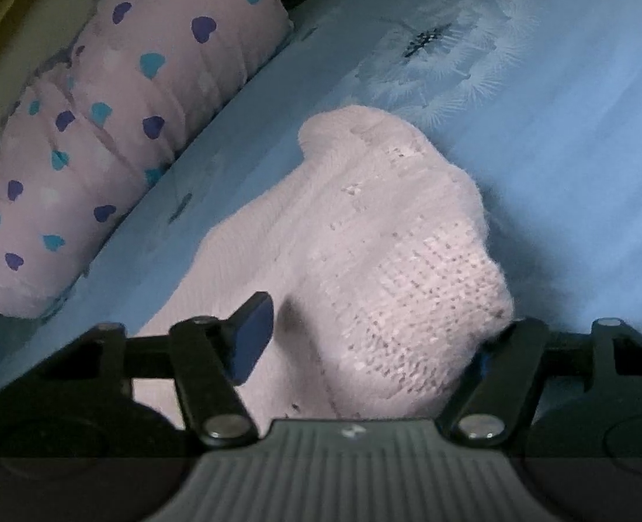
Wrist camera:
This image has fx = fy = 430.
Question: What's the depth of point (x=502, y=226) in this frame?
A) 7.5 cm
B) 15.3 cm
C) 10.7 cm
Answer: B

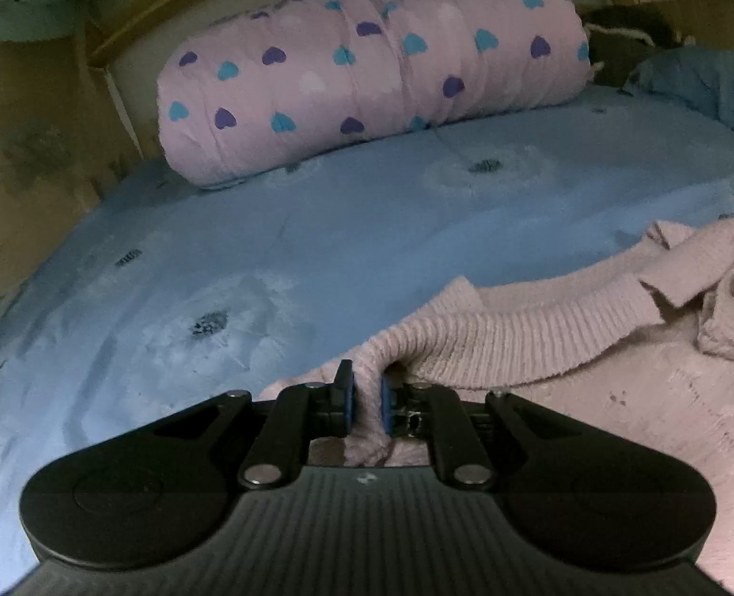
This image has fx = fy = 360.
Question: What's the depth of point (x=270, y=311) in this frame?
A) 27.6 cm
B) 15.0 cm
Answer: A

